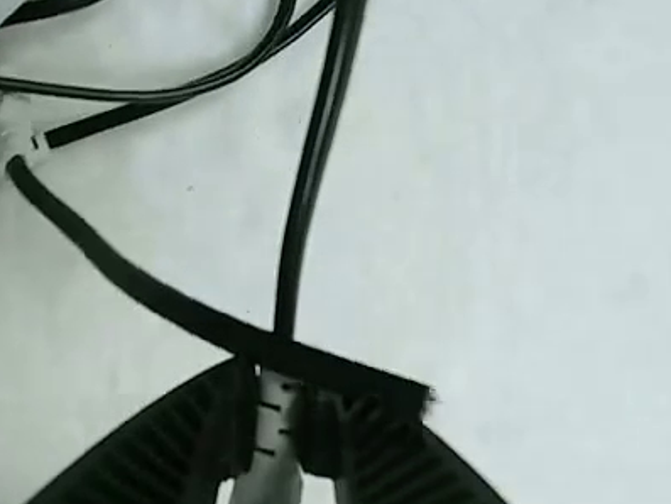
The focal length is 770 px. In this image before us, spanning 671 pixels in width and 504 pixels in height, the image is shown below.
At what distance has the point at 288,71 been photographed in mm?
229

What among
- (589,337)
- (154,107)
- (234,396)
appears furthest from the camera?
(589,337)

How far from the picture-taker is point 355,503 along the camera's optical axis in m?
0.10

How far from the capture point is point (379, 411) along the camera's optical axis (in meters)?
0.12

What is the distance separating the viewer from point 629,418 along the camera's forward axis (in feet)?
0.82

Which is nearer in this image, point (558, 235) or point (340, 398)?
point (340, 398)

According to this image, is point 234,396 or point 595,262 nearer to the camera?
point 234,396

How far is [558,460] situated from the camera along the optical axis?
0.25 meters

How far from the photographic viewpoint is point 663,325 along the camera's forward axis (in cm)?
25.0

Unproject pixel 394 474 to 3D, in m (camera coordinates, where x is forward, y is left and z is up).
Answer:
(0.104, -0.008, -0.030)

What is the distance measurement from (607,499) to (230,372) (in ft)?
0.58

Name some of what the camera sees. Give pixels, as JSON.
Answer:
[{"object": "black cord", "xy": [141, 286]}]

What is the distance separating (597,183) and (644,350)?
0.06 metres

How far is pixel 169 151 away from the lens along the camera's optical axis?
22.6cm

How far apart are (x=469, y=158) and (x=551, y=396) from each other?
0.263 ft

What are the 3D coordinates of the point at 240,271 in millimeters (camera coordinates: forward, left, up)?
(232, 29, -6)

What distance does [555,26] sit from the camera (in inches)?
9.37

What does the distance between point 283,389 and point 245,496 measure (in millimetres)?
19
